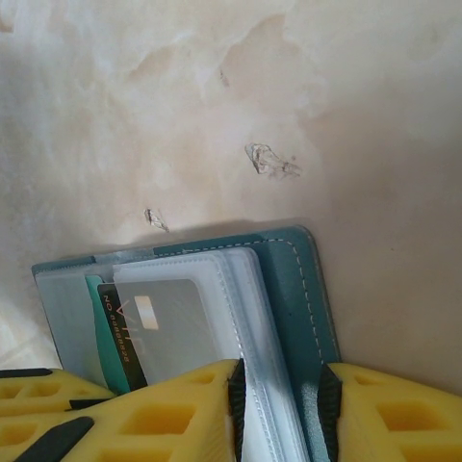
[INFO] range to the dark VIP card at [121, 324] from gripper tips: 6.6 cm
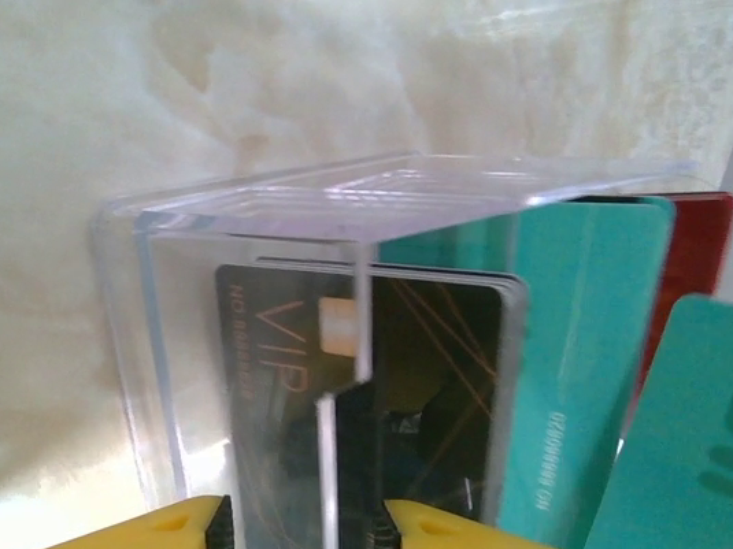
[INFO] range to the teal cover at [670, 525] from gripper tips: 7.6 cm
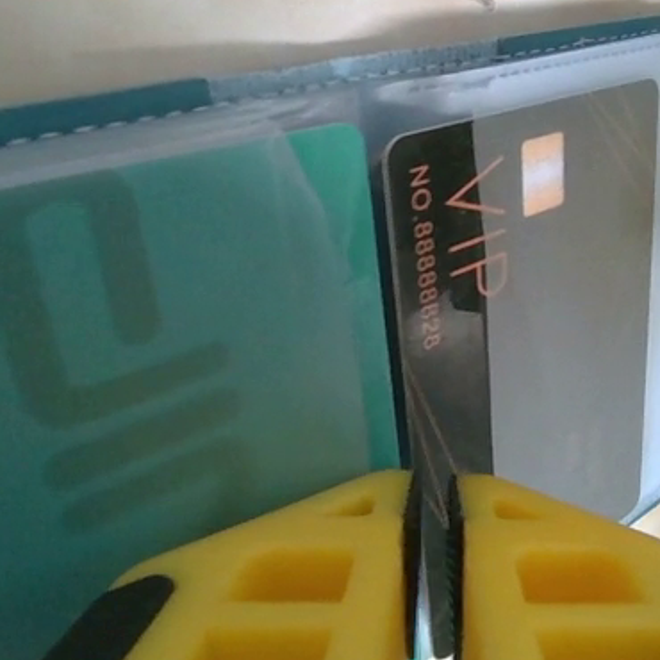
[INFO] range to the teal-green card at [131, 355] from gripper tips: 4.6 cm
